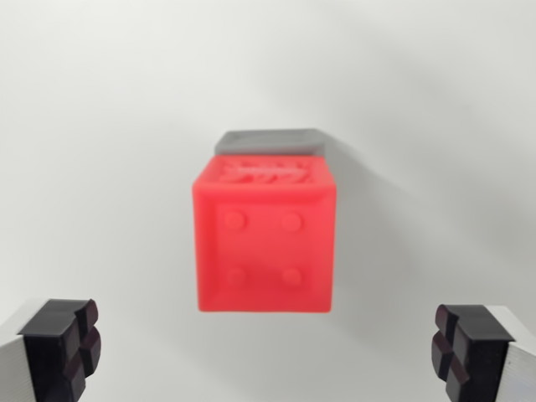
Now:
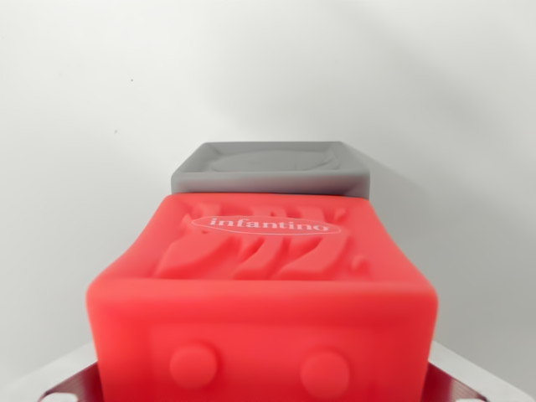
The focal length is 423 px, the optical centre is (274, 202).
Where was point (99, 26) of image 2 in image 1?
[161, 58]
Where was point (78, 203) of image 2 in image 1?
[146, 171]
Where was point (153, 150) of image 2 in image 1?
[195, 136]
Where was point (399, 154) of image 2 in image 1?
[353, 136]
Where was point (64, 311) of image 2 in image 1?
[135, 245]
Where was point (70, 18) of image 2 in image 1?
[144, 54]
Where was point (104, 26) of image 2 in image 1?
[165, 58]
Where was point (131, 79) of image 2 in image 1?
[181, 91]
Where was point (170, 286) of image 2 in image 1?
[226, 184]
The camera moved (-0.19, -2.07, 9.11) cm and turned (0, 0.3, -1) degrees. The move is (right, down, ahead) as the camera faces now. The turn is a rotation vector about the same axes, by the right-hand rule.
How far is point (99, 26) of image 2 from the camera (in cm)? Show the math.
Same point in image 1: (161, 58)
Lens distortion: small
With the camera's turn undone = (161, 58) rotated by (0, -0.3, 1) degrees = (161, 56)
Shift in x = 161 - 99 = 62 px
Pixels from centre = 161 - 274 = -113 px
Depth = (focal length * move right - pixels from centre * move ahead) / shift = (423 * (-0.19) - (-113) * 9.11) / 62 = (-80.37 - (-1029.43)) / 62 = 949.06 / 62 = 15.3 cm
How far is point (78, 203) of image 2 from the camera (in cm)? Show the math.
Same point in image 1: (146, 171)
Lens distortion: small
With the camera's turn undone = (146, 171) rotated by (0, -0.3, 1) degrees = (144, 169)
Shift in x = 144 - 78 = 66 px
Pixels from centre = 144 - 274 = -130 px
Depth = (focal length * move right - pixels from centre * move ahead) / shift = (423 * (-0.19) - (-130) * 9.11) / 66 = (-80.37 - (-1184.3)) / 66 = 1103.93 / 66 = 16.7 cm
